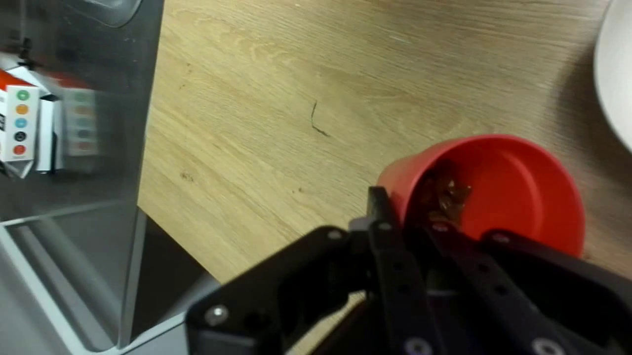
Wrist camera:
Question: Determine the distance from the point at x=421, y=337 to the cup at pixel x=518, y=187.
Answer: Straight-line distance, the point at x=421, y=337 to the cup at pixel x=518, y=187: 137 mm.

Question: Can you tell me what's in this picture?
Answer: A black gripper is at the rim of a red cup with something brownish and shiny inside, on a wood-look surface with part of a white round item at the right and a grey, see-through or reflective object at the left.

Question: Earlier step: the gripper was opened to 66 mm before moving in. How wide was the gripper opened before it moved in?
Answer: 66 mm

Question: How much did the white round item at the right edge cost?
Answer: The photo can't tell me what it cost.

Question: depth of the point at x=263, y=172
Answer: From the viewpoint of this photo, the point at x=263, y=172 is 426 mm away.

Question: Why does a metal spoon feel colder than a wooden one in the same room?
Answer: Metal conducts heat away from your hand faster than wood does.

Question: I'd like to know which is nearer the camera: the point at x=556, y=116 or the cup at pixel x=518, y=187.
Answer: Of the point at x=556, y=116 and the cup at pixel x=518, y=187, the shallower in depth is the cup at pixel x=518, y=187.

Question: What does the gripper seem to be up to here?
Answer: Gripping or handling a cup

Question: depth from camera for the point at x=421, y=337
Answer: The camera is separated from the point at x=421, y=337 by 71 mm.

